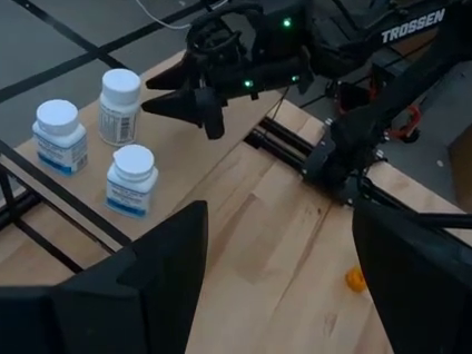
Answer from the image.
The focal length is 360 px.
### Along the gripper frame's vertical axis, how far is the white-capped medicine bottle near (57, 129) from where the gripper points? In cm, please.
Move the gripper 4.6 cm down.

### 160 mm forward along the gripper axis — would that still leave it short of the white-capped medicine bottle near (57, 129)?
Yep

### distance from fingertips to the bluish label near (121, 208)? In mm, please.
Distance is 339 mm.

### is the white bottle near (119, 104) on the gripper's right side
Nope

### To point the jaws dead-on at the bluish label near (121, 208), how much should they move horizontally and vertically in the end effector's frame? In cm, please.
Go 15.8 cm left and 13.8 cm down.

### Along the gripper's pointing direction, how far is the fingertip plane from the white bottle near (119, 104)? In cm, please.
Still 32.3 cm.

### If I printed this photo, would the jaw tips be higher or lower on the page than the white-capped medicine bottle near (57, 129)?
The jaw tips are lower in the photo.

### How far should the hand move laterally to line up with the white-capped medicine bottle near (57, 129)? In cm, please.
21.5 cm left.

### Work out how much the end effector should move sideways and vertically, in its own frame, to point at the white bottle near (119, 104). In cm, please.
Shift 16.7 cm left and 3.1 cm down.

